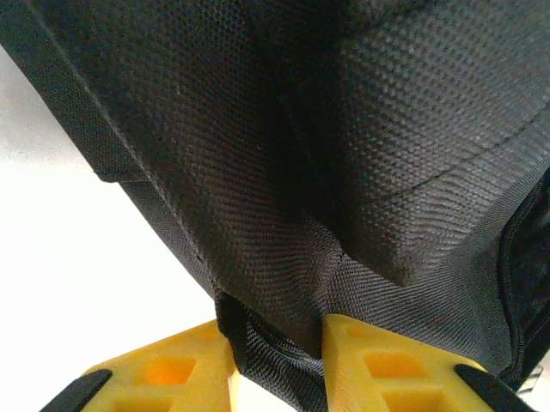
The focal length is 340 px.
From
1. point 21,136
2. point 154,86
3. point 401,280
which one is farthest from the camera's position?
point 21,136

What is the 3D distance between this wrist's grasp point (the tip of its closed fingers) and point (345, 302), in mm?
32

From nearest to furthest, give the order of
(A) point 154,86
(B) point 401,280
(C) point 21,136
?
(A) point 154,86 < (B) point 401,280 < (C) point 21,136

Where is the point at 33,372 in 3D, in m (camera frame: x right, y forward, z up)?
(-0.107, 0.148, -0.074)

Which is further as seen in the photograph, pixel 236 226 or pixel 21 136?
pixel 21 136

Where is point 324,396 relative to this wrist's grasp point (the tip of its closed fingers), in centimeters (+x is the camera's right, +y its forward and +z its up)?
(1.3, 0.4, -2.0)

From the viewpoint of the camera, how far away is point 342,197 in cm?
6.6

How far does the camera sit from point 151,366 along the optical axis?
0.068 m

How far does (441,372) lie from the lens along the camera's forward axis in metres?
0.062

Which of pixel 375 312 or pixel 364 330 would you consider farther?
pixel 375 312

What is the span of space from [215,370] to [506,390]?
0.051 m

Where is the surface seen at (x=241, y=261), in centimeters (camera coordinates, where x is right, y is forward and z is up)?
(-0.7, 6.7, -1.1)

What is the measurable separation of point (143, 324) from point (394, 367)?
13.4 cm

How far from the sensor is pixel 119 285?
156mm

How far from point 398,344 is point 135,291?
0.423ft

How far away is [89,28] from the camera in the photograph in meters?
0.046

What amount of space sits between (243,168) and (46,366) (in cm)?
15.1

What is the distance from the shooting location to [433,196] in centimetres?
6.1

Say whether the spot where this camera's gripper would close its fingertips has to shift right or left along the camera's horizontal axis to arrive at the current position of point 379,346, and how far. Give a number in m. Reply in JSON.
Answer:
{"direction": "right", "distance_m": 0.021}

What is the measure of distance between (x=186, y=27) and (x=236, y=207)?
0.031 metres

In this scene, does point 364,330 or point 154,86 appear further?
point 364,330

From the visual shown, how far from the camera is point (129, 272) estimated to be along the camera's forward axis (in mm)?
156

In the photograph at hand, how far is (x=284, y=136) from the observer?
0.071 meters

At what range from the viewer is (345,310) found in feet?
0.382

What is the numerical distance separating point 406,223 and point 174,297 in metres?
0.139

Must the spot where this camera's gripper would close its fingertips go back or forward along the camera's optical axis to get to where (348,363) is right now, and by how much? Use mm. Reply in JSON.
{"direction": "back", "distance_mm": 28}

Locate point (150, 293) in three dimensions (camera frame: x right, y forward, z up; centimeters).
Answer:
(-6.1, 16.5, -4.3)
